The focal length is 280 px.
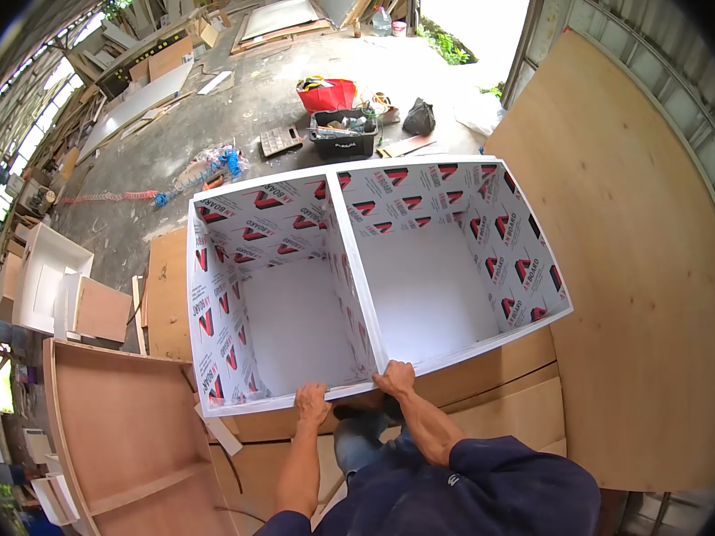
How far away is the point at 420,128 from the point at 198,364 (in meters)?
1.944

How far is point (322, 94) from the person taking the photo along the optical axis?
1.736 m

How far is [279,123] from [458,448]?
2.401 metres

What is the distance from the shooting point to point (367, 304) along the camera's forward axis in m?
0.766

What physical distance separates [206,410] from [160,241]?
1607 millimetres

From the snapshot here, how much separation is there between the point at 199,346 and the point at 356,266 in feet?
1.726

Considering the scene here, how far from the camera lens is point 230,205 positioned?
0.933m

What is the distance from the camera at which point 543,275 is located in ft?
3.150

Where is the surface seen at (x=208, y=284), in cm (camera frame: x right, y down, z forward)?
(-52.5, 5.2, 87.1)

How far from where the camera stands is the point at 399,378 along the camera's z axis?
2.104ft

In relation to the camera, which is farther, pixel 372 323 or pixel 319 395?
pixel 372 323

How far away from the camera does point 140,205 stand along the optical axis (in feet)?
5.797

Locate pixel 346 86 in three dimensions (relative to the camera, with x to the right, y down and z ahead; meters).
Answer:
(-0.079, -1.361, 1.740)

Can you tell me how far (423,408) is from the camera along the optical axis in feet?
1.602

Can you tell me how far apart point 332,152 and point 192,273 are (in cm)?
131.6

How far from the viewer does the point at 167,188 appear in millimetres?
1824

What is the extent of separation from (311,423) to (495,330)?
1.116 metres

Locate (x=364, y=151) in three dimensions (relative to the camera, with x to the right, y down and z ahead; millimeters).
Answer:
(45, -797, 1778)

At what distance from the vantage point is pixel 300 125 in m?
1.958
